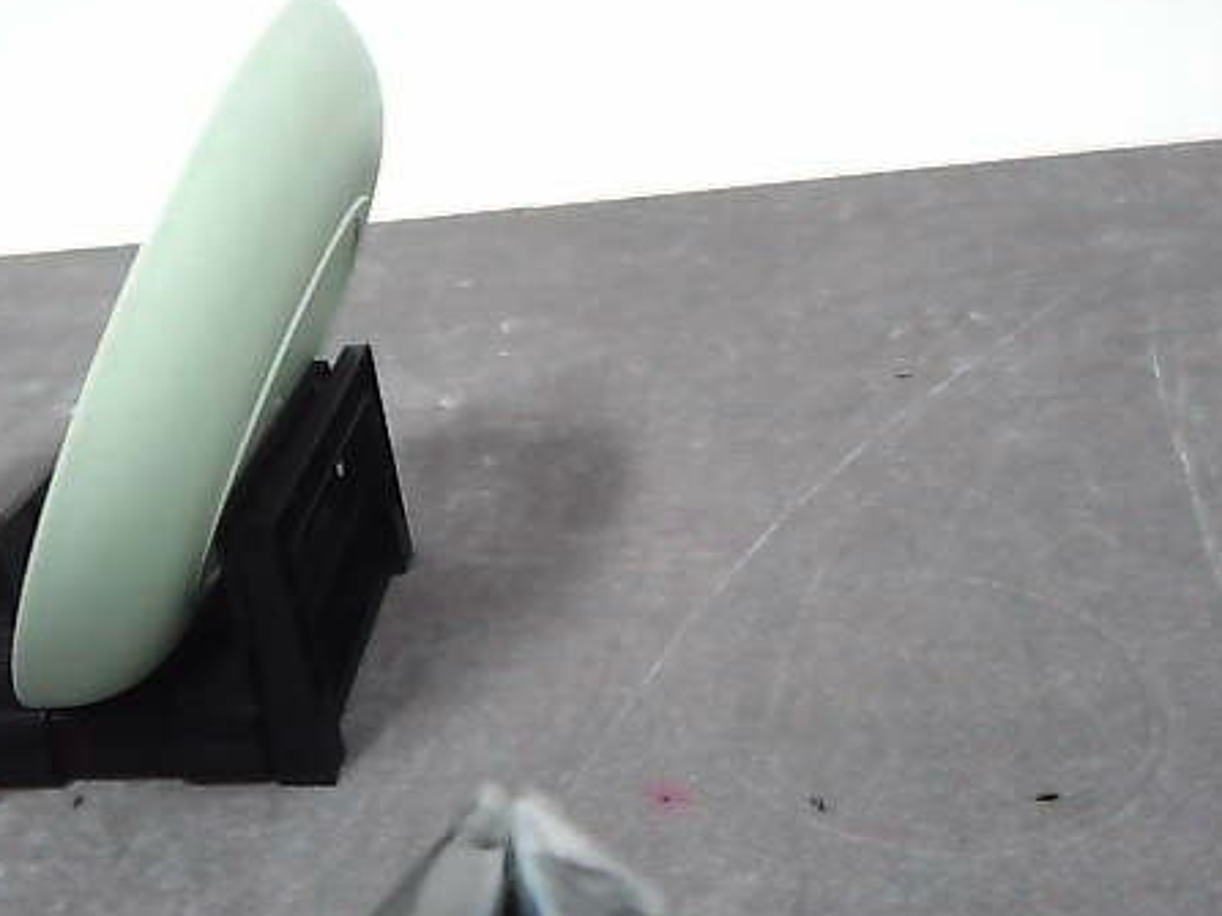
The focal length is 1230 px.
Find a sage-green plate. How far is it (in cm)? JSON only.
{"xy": [236, 283], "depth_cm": 24.9}
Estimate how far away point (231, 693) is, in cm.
33.0
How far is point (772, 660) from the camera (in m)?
0.352
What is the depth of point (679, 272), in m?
0.627
